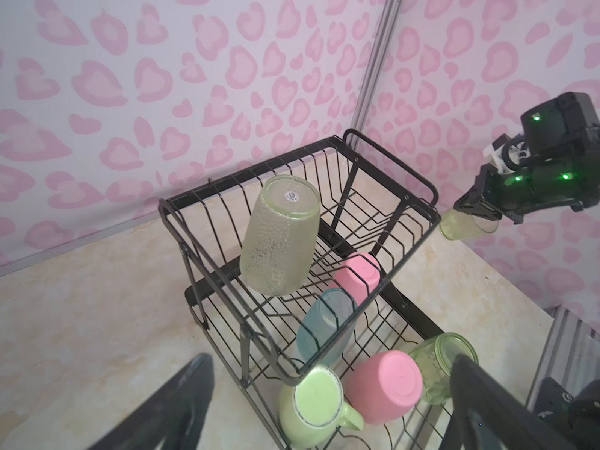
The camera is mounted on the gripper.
### Which horizontal direction in the frame leads the pale tumbler at (279, 242) to the pink tumbler at (382, 389)?
right

### Compared to the pale tumbler at (279, 242), is the pink tumbler at (382, 389) down or up on screen?
down

### Would the fingertips go beyond being level with the pale tumbler at (279, 242) if the gripper moved 24 cm the way it points?
yes

